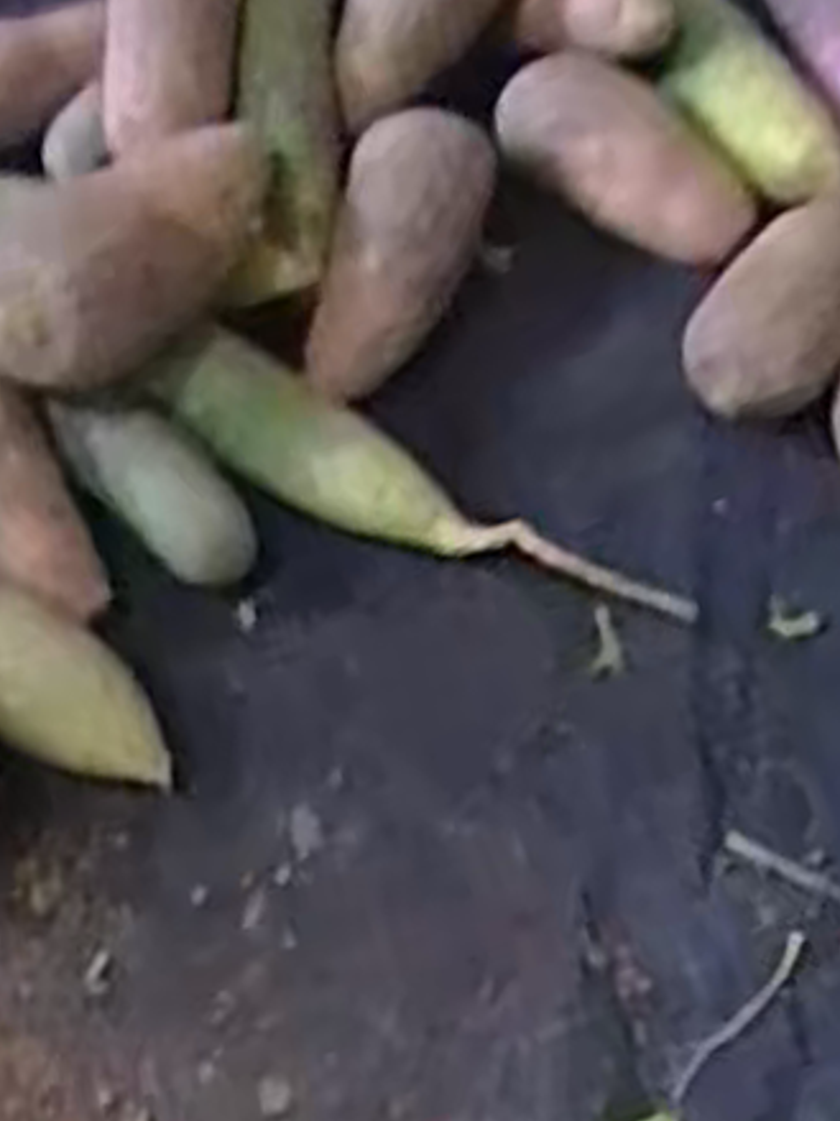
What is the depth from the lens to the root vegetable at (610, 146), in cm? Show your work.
Edges: (515, 72), (742, 242)
Physical size parallel to the image plane ≈ 14.4 cm
Size in the image = √((742 − 515)² + (242 − 72)²) = 284 px
Focal length ≈ 1930 px
Depth = focal length × physical size ÷ size in the image = 1930 × 14.4 ÷ 284 = 97.9 cm
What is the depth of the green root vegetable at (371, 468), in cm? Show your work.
Edges: (196, 328), (693, 622)
Physical size parallel to the image plane ≈ 25.9 cm
Size in the image = √((693 − 196)² + (622 − 328)²) = 577 px
Depth = focal length × physical size ÷ size in the image = 1930 × 25.9 ÷ 577 = 86.6 cm
